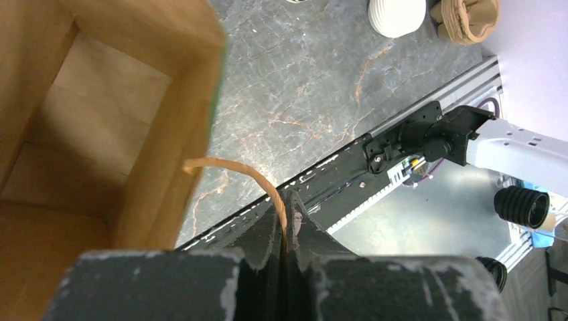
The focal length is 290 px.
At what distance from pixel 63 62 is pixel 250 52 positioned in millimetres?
220

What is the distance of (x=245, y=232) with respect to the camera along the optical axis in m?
0.09

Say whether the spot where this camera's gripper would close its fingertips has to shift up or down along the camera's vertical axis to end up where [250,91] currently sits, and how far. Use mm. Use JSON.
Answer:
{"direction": "up", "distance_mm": 120}

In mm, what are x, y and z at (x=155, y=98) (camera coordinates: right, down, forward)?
(-166, -79, 360)

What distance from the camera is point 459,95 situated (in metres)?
0.61

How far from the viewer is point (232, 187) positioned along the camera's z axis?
434mm

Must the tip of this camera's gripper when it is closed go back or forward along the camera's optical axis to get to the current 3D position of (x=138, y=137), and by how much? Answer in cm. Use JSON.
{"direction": "forward", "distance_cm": 21.0}

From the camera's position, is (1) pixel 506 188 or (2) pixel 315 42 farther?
(1) pixel 506 188

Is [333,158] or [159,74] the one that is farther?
[333,158]

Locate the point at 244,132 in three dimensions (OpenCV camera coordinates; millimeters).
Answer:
(-65, -42, 428)

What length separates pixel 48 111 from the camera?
317 millimetres

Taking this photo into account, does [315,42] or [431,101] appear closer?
[315,42]

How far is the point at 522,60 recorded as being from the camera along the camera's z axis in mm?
606

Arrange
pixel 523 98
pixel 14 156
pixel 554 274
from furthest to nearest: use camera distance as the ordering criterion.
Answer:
pixel 554 274, pixel 523 98, pixel 14 156

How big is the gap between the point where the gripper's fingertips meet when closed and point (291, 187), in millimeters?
328

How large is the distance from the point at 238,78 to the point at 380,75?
259 mm

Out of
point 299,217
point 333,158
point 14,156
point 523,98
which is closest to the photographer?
point 299,217

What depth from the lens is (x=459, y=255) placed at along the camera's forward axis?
695 millimetres

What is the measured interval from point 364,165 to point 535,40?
43.3 centimetres

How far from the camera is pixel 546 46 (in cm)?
56.0

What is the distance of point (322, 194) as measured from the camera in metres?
0.50

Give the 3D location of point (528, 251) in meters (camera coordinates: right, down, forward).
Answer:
(0.695, 0.263, 0.832)

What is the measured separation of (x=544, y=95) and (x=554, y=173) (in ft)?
1.22

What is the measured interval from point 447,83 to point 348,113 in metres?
0.26

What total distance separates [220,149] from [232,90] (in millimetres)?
86

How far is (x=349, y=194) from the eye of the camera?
52.5 centimetres

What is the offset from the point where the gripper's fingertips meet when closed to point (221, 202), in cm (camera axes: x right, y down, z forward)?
(-9.8, 4.3, 28.1)
